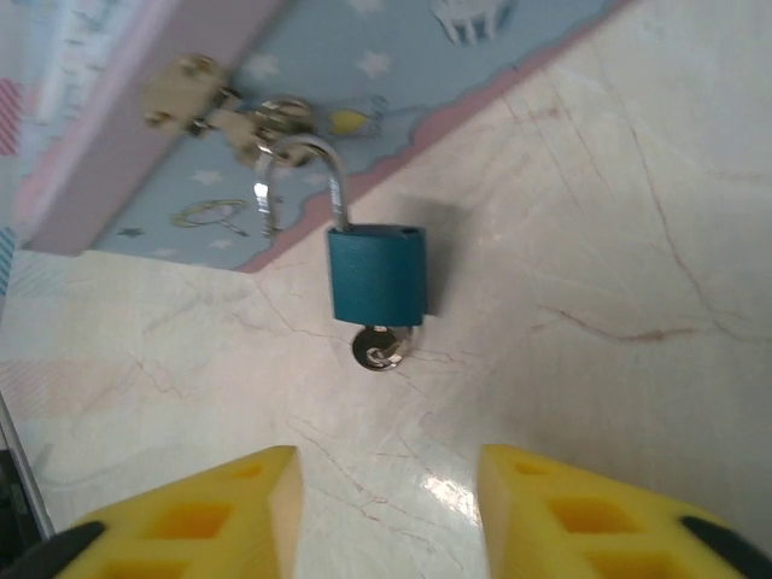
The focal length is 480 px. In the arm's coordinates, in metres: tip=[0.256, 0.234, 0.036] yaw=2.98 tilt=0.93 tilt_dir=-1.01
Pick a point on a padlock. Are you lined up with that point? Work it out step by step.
Padlock: at (376, 258)
Going straight down, the gripper lands at: (466, 453)
Error right in the image ≈ -0.007 m
Error up in the image ≈ 0.045 m
Image right, in the arm's axes = (cos(yaw), sin(yaw)) = (cos(2.98), sin(2.98)) = (-0.987, 0.161)
Image up, in the arm's axes = (-sin(yaw), cos(yaw)) = (-0.161, -0.987)
Move = error right · image right + error up · image up = -0.007 · (-0.987, 0.161) + 0.045 · (-0.161, -0.987) = (0.000, -0.046) m
Goal = tip + move = (0.256, 0.234) + (0.000, -0.046) = (0.256, 0.188) m
Distance to move = √(0.000² + (-0.046)²) = 0.046 m
Lined up (within 0.02 m)? 0.046 ≥ 0.02, so no
